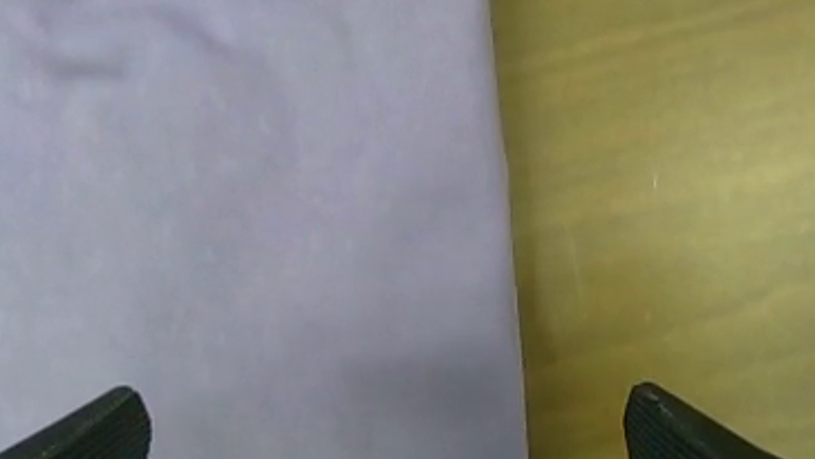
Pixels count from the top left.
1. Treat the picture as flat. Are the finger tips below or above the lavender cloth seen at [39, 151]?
In the picture, the finger tips are below the lavender cloth seen at [39, 151].
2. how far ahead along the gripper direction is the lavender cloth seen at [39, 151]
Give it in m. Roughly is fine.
Along the gripper's pointing direction, the lavender cloth seen at [39, 151] lies ahead of the fingertips by 0.10 metres.
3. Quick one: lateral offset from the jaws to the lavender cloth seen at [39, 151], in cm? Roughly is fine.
To line the gripper up with the lavender cloth seen at [39, 151], it needs to move 9 centimetres to the left.
